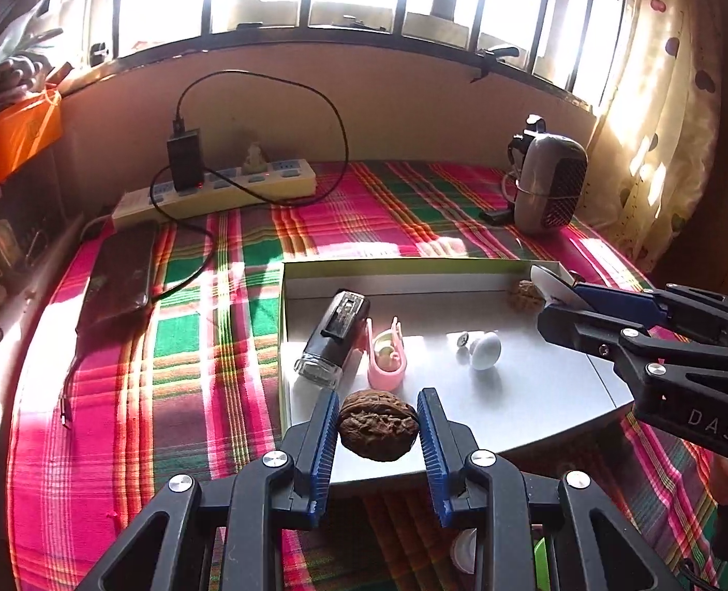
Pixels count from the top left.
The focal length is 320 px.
In camera coordinates, the spot at pixel x=339, y=314 has a depth of 20 cm.
The spot at pixel x=615, y=484 lies at roughly 14 cm from the camera.
The picture puts the spot at pixel x=504, y=157 at a depth of 56 cm.
